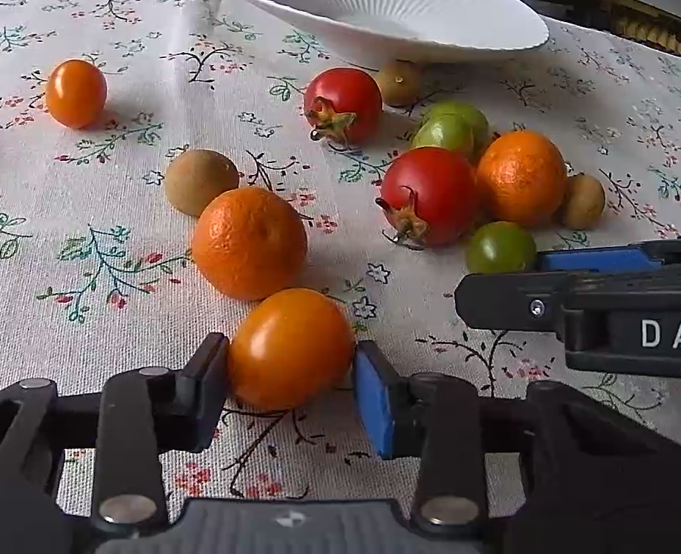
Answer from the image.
Query: Camera-to-spot at (371, 37) range?
a. 33.8 cm
b. 22.8 cm
Result: b
Query: What's the distance to the spot at (201, 229) from the camera position?
a. 10.0 cm
b. 16.0 cm
c. 6.2 cm
Result: b
Query: How far is the spot at (649, 115) from where the picture was taken?
a. 22.4 cm
b. 35.3 cm
Result: b
Query: Quick one: depth of the spot at (533, 353)?
a. 29.6 cm
b. 18.2 cm
Result: b
